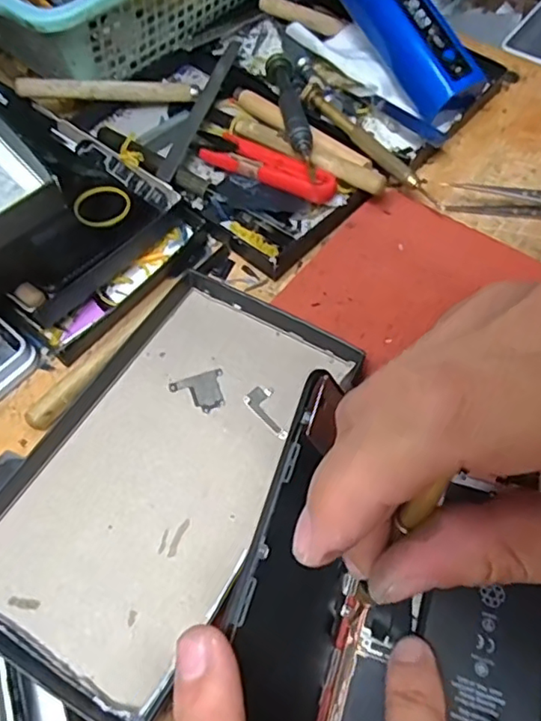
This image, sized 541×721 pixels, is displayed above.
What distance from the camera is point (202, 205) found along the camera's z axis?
323 millimetres

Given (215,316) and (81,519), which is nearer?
(81,519)

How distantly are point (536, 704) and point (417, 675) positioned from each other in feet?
0.146

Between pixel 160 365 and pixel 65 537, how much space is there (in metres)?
0.084

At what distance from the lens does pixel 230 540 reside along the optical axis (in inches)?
9.07

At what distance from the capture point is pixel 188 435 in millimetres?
252

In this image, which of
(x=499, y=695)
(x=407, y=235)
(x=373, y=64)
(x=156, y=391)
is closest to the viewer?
(x=499, y=695)

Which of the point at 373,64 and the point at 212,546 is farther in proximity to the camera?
the point at 373,64

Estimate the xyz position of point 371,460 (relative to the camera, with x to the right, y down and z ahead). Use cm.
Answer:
(2.0, 1.9, 11.4)

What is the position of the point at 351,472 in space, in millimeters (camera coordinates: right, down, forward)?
(16, 22, 117)

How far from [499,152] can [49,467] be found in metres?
0.294

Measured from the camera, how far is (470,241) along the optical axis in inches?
12.01

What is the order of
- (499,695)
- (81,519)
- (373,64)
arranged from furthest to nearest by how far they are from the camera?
(373,64) > (81,519) > (499,695)

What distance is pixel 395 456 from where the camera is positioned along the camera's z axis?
112 millimetres

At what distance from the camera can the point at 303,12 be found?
386mm

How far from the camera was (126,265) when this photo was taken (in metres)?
0.308

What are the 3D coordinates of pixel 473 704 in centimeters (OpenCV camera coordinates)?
(6.8, 11.6, 19.9)

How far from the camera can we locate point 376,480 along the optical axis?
0.114m

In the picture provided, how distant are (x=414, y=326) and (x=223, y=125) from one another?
0.578 ft

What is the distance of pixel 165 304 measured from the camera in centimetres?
28.7

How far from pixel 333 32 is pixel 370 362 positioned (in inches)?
9.50

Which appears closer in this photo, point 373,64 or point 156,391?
point 156,391

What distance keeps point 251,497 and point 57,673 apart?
3.57 inches
